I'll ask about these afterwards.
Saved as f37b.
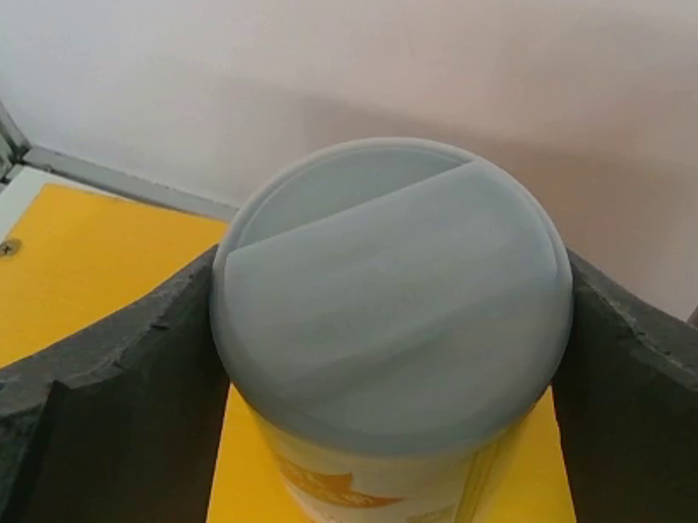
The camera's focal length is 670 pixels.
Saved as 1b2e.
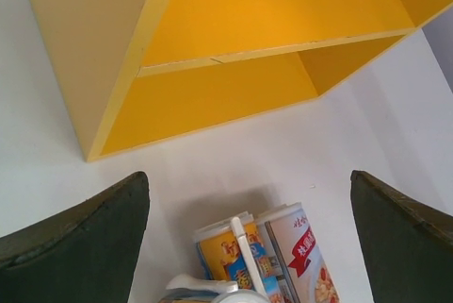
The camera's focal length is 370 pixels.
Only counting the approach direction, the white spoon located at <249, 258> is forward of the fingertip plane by 2.0 inches.
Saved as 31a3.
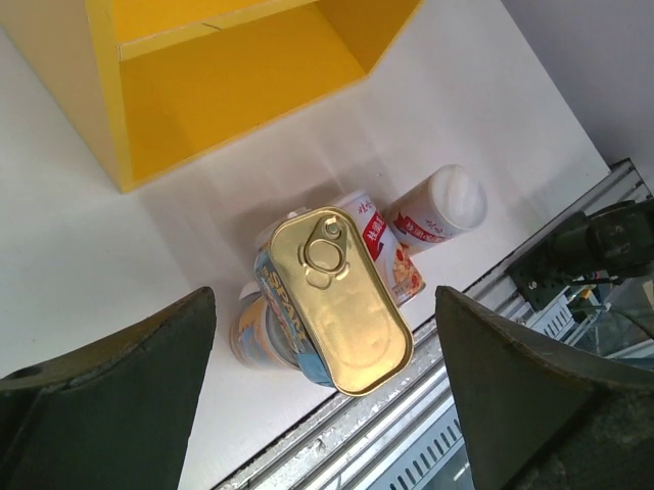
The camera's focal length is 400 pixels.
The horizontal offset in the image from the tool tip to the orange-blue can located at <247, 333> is 2.4 inches left.
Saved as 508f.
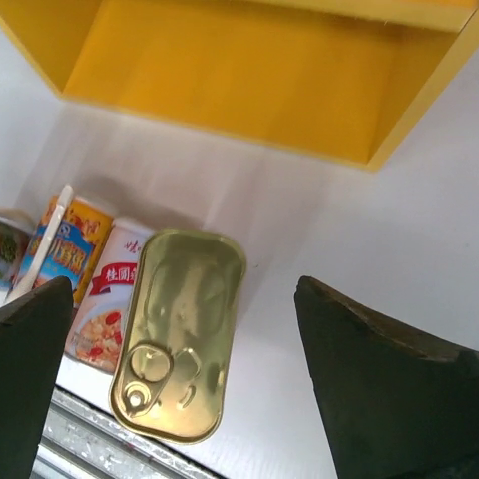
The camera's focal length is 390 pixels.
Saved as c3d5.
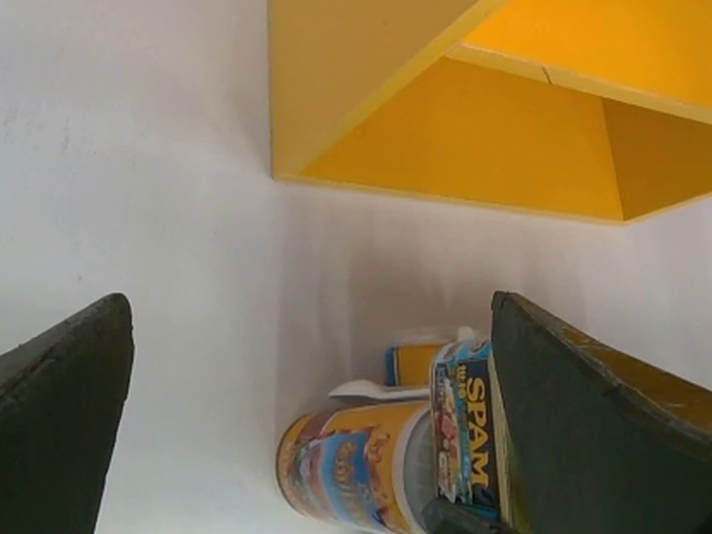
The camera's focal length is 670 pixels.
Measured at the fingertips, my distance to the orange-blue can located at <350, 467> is 7.9 inches.
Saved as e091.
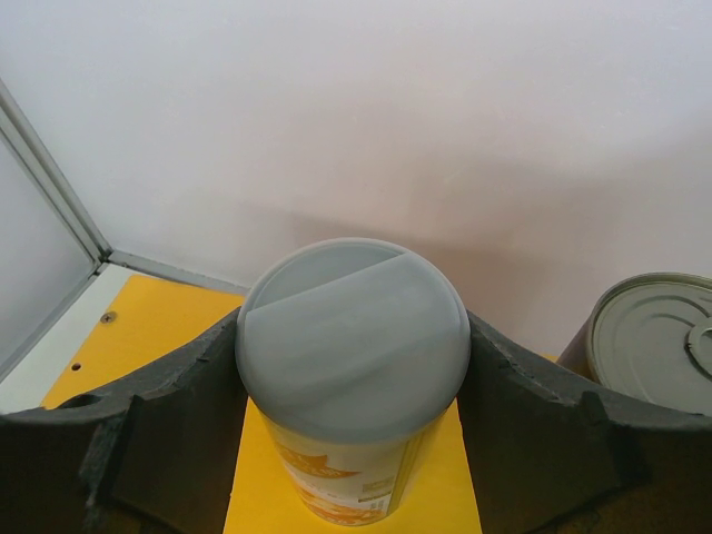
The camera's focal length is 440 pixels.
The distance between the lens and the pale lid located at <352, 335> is 4.5 inches.
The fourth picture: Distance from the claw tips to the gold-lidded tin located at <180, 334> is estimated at 2.0 inches.
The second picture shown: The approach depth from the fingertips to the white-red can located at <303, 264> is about 2.3 inches.
